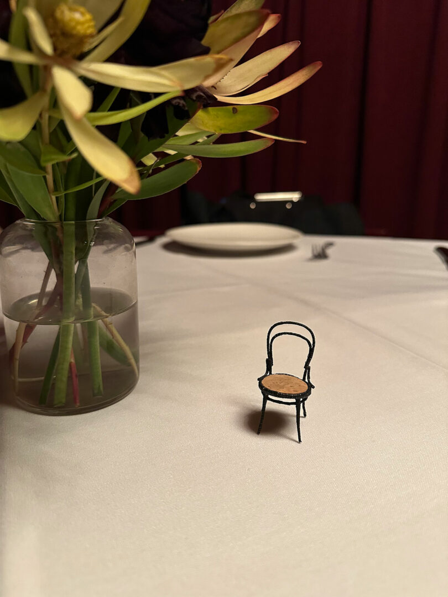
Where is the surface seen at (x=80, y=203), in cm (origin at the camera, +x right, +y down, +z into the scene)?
(-11, -7, 39)

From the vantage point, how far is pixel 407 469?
344mm

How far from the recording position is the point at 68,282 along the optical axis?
15.0 inches

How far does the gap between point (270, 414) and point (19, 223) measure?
25 centimetres

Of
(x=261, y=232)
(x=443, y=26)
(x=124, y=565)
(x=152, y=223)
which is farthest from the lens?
(x=152, y=223)

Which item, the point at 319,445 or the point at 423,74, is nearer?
the point at 319,445

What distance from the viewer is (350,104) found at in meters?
2.39

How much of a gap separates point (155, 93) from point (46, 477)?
0.87ft

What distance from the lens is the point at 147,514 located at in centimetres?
30

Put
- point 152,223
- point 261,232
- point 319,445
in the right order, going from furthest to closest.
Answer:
1. point 152,223
2. point 261,232
3. point 319,445

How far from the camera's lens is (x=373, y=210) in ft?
8.11

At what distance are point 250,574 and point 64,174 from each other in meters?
0.29

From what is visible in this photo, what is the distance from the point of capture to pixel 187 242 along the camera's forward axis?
3.29ft

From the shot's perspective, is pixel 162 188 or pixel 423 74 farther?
pixel 423 74

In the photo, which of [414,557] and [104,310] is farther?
[104,310]

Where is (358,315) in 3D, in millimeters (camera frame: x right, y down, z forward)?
(180, 23, 672)

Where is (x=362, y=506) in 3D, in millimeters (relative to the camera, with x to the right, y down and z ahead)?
(85, 128, 307)

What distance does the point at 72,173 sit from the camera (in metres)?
0.36

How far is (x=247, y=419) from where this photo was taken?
41 centimetres

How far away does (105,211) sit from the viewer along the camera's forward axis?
0.41 metres

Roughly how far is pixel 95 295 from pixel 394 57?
2343 millimetres

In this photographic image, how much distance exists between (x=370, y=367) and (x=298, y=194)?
3.95 feet

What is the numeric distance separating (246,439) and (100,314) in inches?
6.0
